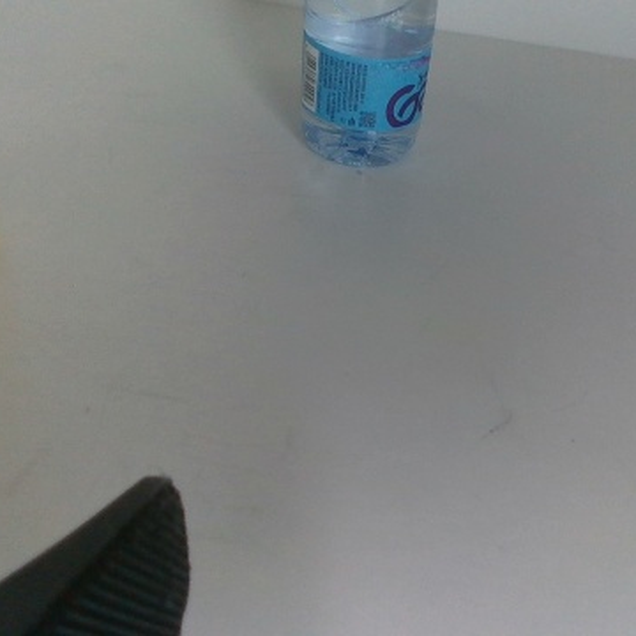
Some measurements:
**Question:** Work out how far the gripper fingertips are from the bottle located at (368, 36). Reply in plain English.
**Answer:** About 30.7 centimetres from the bottle located at (368, 36).

